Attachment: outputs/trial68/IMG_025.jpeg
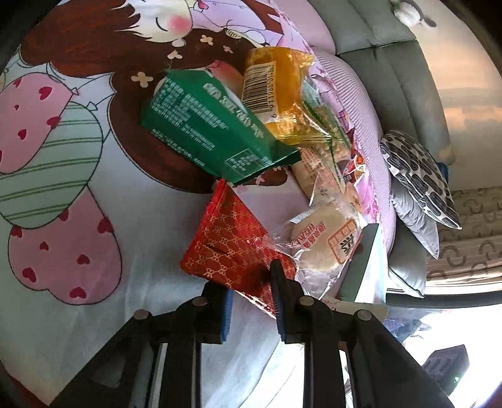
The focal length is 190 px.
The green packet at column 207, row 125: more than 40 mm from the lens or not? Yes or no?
Yes
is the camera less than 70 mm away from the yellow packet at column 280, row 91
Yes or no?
No
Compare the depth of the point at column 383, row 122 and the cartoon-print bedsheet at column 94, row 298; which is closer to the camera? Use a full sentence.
The point at column 383, row 122 and the cartoon-print bedsheet at column 94, row 298 differ in depth, and the closer of them is the cartoon-print bedsheet at column 94, row 298.
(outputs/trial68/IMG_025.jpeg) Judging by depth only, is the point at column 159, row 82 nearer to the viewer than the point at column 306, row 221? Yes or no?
Yes
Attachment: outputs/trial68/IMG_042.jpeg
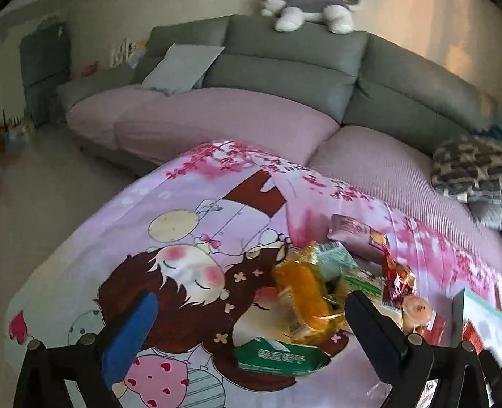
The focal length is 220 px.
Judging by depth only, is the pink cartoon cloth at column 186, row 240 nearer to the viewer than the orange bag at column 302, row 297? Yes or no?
No
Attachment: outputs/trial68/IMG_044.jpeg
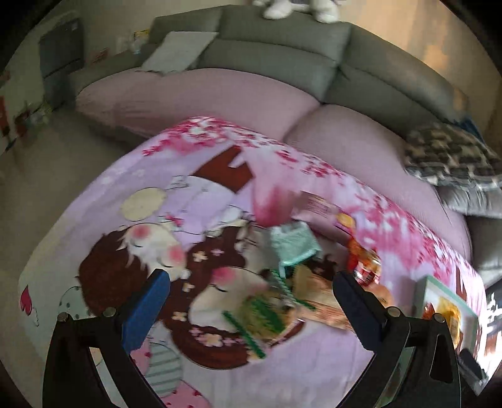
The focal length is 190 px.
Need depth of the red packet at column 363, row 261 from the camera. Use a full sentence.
The depth of the red packet at column 363, row 261 is 192 mm.
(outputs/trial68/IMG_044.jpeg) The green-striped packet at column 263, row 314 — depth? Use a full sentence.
The green-striped packet at column 263, row 314 lies at roughly 165 mm from the camera.
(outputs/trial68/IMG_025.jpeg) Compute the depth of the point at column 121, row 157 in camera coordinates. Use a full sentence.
The distance between the lens and the point at column 121, row 157 is 76 mm.
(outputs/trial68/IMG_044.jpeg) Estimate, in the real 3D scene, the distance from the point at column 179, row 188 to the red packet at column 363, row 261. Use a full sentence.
The distance separating the point at column 179, row 188 and the red packet at column 363, row 261 is roughly 256 mm.
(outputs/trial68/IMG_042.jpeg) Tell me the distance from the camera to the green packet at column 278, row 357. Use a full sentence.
The distance between the lens and the green packet at column 278, row 357 is 144 mm.
